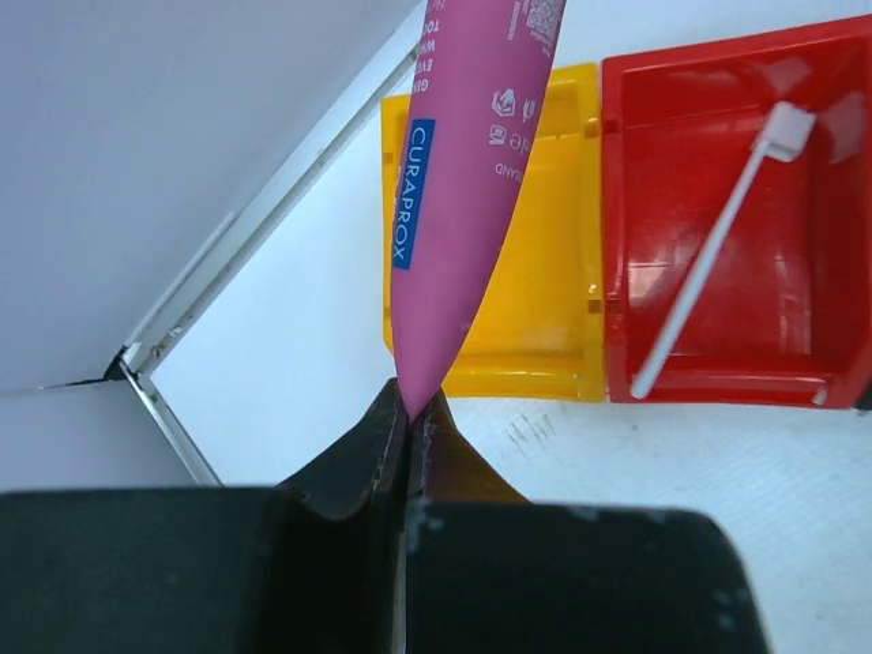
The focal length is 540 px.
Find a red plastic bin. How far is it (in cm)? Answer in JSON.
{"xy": [777, 333], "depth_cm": 30.6}
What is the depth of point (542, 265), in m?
0.35
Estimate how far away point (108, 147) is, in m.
0.31
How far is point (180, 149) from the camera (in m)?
0.35
